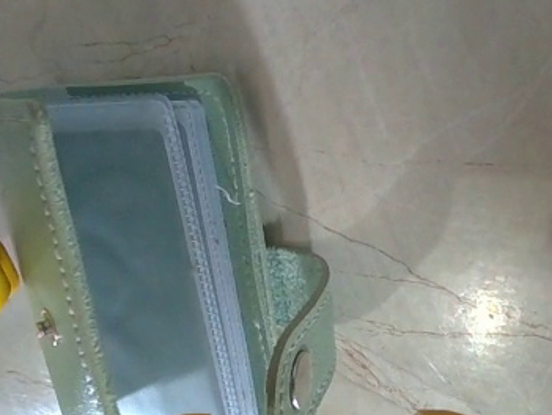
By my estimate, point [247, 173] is 13 cm from the camera.
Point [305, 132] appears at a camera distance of 13 cm.
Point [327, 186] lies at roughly 13 cm from the camera.
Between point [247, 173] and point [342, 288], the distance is 3 cm.
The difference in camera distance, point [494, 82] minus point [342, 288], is -3 cm.
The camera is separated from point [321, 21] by 12 cm.
